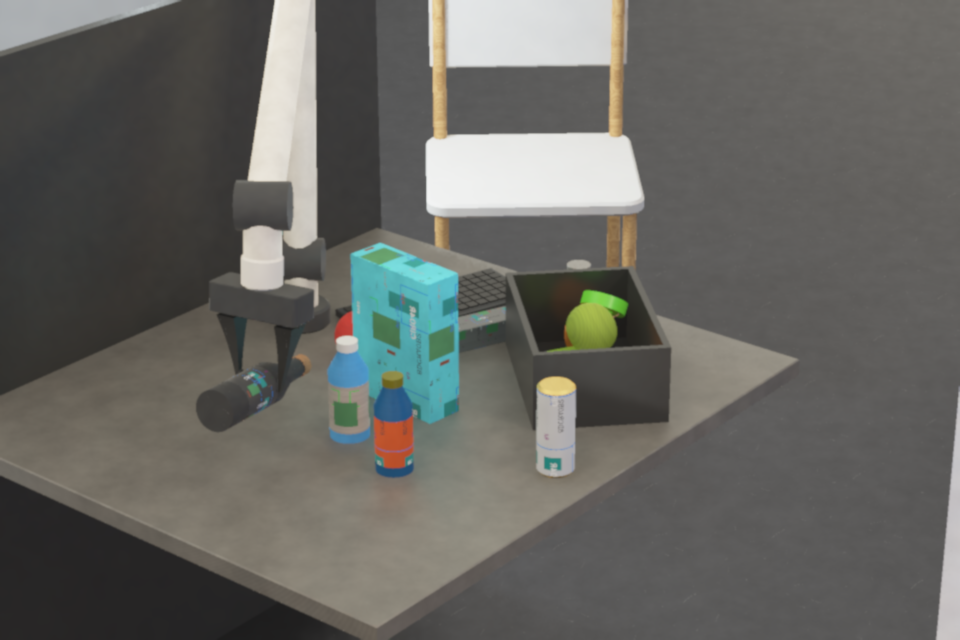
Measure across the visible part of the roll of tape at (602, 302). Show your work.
True size ≈ 6.6 cm
Endpoints: (583, 296), (625, 310)
Size in the image = √((625 - 583)² + (310 - 296)²) = 44 px
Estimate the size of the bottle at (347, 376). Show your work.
True size ≈ 15.7 cm
Endpoints: (346, 336), (350, 443)
Size in the image = √((350 - 346)² + (443 - 336)²) = 107 px
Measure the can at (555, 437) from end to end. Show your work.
True size ≈ 14.1 cm
Endpoints: (555, 477), (556, 377)
Size in the image = √((556 - 555)² + (477 - 377)²) = 100 px
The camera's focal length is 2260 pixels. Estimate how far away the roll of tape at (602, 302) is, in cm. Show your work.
Distance from the camera = focal length × true size / size in the image = 2260 × 6.6 / 44 = 339.0 cm
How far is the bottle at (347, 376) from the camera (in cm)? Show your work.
Distance from the camera = focal length × true size / size in the image = 2260 × 15.7 / 107 = 331.6 cm
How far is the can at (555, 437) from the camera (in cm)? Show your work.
Distance from the camera = focal length × true size / size in the image = 2260 × 14.1 / 100 = 318.7 cm
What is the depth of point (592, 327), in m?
3.326
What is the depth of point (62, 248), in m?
3.398
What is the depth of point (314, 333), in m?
3.573
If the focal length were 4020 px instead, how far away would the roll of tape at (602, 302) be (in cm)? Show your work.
Distance from the camera = focal length × true size / size in the image = 4020 × 6.6 / 44 = 603.0 cm
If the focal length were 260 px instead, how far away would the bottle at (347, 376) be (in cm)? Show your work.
Distance from the camera = focal length × true size / size in the image = 260 × 15.7 / 107 = 38.1 cm
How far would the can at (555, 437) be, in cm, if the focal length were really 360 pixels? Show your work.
Distance from the camera = focal length × true size / size in the image = 360 × 14.1 / 100 = 50.8 cm
